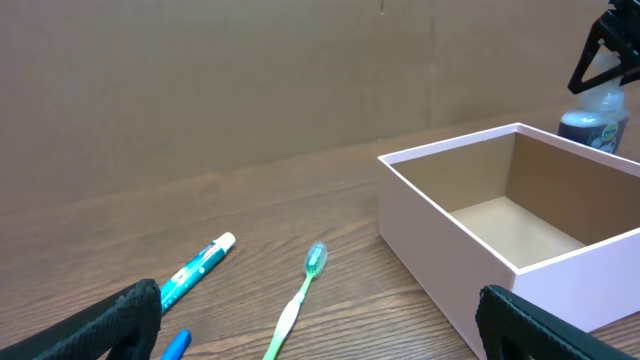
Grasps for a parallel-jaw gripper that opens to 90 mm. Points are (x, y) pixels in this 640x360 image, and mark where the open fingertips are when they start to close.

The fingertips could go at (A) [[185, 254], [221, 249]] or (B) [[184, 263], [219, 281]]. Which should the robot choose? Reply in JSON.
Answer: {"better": "B", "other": "finger_hits_object"}

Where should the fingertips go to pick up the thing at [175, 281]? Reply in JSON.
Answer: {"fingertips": [[180, 267], [230, 269]]}

